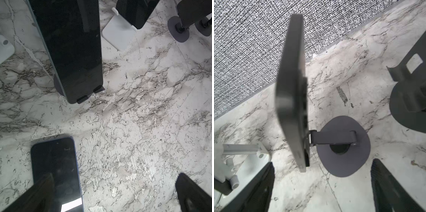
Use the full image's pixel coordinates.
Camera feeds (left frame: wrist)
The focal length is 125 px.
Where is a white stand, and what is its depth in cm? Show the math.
Location: (117, 35)
Opposite edges: (108, 22), (131, 41)
Apparent size = sqrt((131 - 108)^2 + (41 - 22)^2) = 30 px
Real size ≈ 7.2 cm
Depth = focal length * real size / apparent size = 125 * 7.2 / 30 = 30.0 cm
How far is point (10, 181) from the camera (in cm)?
20.2
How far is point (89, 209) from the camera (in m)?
0.23
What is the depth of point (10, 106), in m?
0.22
